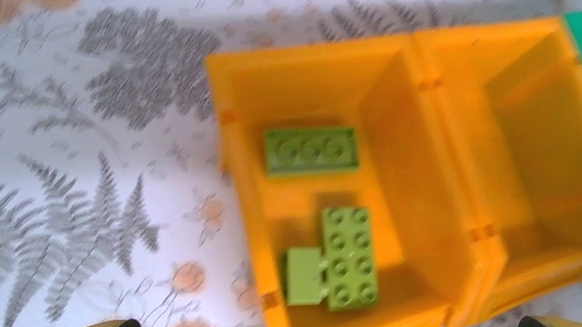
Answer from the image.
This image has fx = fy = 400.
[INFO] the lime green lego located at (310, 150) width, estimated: 3.2 cm
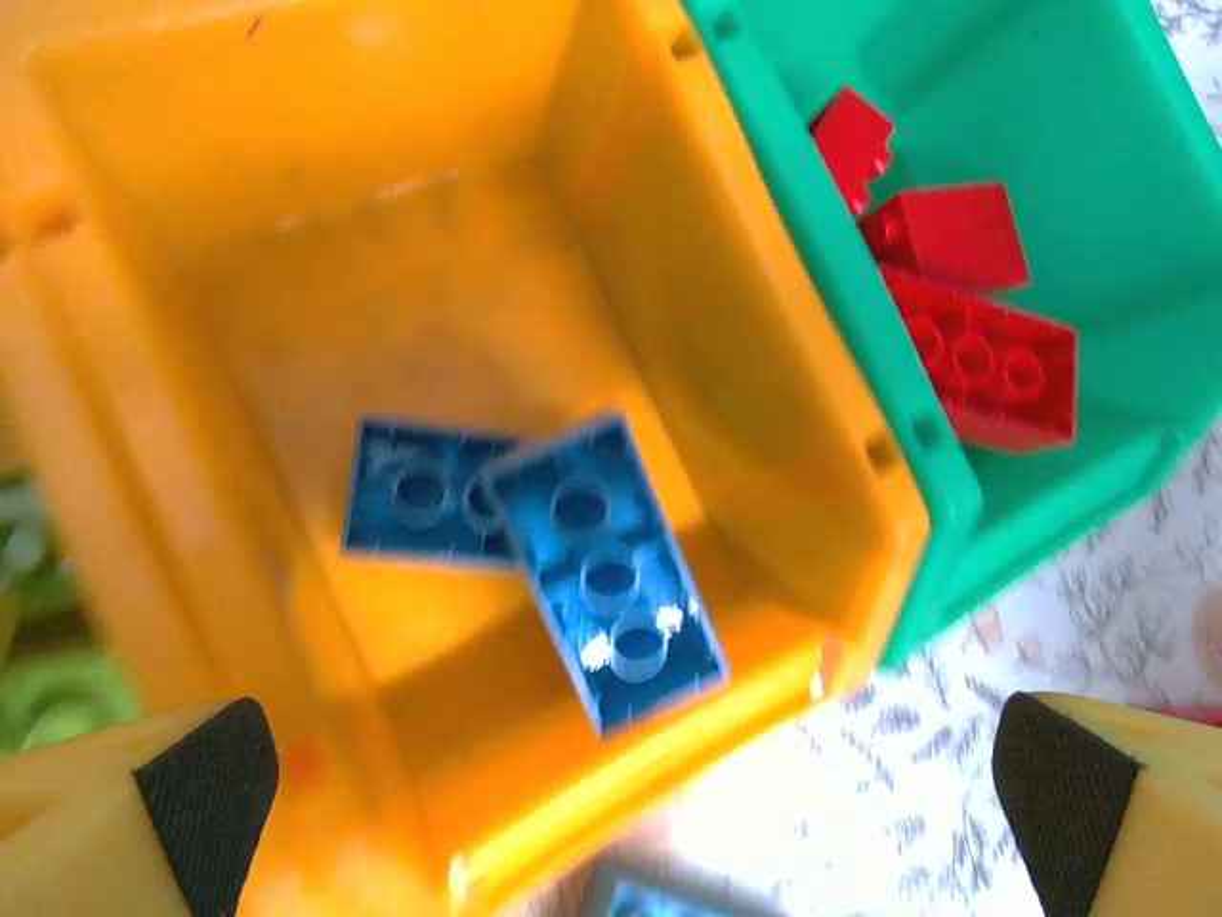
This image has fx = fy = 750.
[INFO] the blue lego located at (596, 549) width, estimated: 3.1 cm
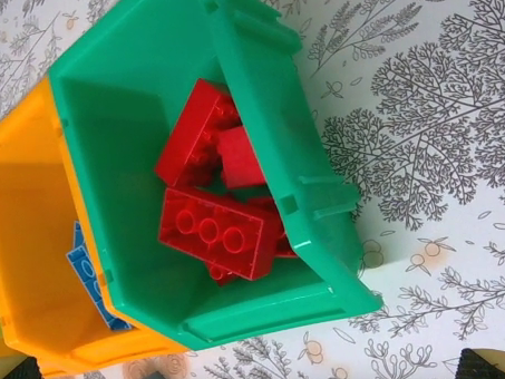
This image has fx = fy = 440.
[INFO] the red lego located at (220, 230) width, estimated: 3.7 cm
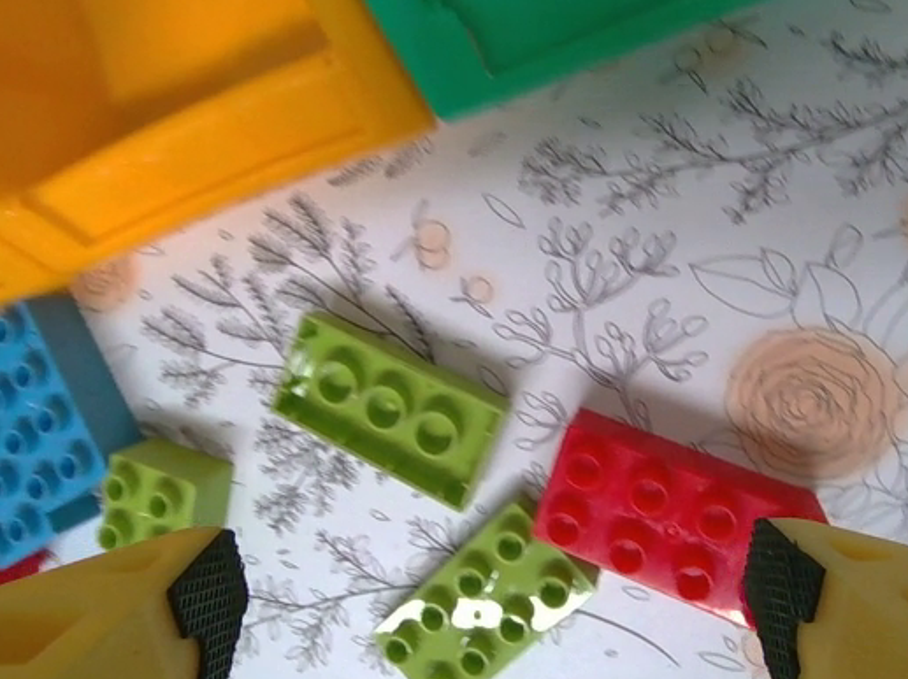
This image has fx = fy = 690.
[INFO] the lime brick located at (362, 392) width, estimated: 3.3 cm
